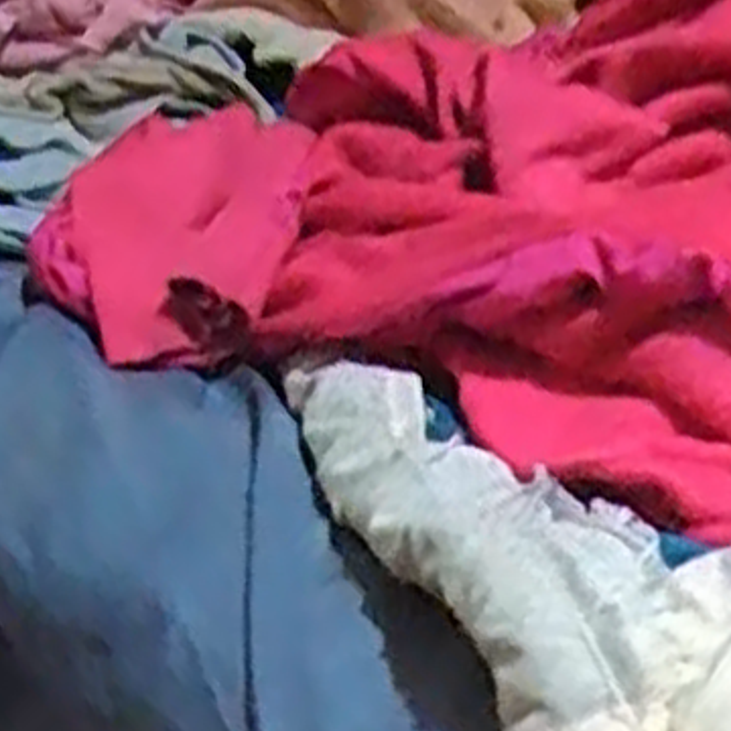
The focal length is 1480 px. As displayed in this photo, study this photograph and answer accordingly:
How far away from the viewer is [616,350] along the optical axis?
355 millimetres

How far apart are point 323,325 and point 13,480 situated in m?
0.093

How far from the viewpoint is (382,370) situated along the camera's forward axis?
38.1 centimetres

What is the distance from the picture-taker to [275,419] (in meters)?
0.376

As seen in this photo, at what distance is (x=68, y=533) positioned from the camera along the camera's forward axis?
35.4cm

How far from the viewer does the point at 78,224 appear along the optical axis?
0.428 m

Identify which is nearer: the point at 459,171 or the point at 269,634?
the point at 269,634

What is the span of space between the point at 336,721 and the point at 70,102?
1.060 feet

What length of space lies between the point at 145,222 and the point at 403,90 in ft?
0.299

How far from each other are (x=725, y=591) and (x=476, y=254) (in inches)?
4.79

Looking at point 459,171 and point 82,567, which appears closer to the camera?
point 82,567

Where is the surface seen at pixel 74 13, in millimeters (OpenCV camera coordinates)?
(-108, -130, 546)

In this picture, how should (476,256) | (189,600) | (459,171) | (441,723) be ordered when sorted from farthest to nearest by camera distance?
1. (459,171)
2. (476,256)
3. (189,600)
4. (441,723)

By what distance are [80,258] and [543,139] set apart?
0.438 feet

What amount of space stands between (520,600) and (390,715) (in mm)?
44

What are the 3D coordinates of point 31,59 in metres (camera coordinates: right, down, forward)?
(-0.127, -0.116, 0.558)

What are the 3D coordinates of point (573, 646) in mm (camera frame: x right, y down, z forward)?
(38, 51, 272)

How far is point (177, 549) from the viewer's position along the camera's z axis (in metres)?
0.342

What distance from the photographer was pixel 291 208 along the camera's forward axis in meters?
0.418

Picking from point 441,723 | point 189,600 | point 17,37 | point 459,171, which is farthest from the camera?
point 17,37

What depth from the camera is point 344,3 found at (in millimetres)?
596

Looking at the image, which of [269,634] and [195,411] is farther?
[195,411]

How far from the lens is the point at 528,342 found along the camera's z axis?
35.9 centimetres
